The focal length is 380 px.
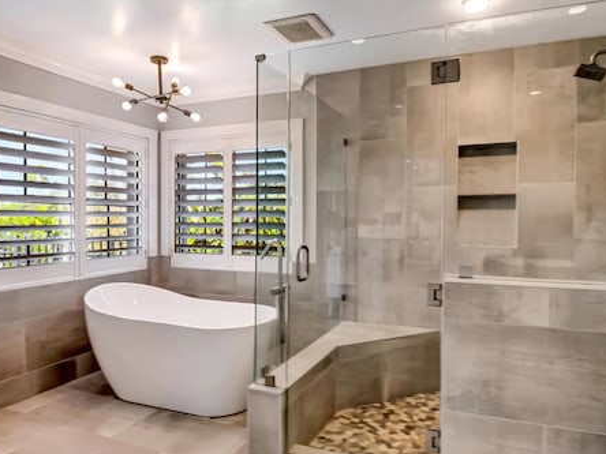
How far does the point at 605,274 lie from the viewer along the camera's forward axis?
1.70 meters

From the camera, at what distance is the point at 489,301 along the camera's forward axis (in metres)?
1.62

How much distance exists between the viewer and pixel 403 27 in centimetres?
245

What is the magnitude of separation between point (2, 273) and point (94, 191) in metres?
0.93

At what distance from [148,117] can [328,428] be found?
330cm

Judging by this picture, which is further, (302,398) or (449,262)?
(302,398)

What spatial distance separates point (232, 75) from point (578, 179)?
2.82 meters

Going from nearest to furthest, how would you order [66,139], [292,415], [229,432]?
1. [292,415]
2. [229,432]
3. [66,139]

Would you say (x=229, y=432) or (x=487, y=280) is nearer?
(x=487, y=280)

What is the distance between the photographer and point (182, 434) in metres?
2.51

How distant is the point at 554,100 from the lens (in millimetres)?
2192

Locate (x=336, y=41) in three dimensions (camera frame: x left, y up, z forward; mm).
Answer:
(-244, 1317, 2685)

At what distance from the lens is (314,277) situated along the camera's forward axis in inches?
118

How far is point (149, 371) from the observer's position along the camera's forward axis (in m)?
2.79

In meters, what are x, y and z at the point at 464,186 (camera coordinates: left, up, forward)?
(-1.00, 0.25, 2.30)

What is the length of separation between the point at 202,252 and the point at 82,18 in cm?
217

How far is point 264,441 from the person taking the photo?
2043mm

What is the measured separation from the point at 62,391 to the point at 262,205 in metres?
2.15

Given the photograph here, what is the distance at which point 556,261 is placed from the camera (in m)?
2.00

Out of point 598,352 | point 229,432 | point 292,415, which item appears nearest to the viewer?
point 598,352

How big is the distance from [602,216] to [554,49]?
3.43 feet

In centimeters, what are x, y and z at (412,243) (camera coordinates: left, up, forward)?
(-86, -13, 295)

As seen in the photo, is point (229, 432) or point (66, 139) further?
point (66, 139)
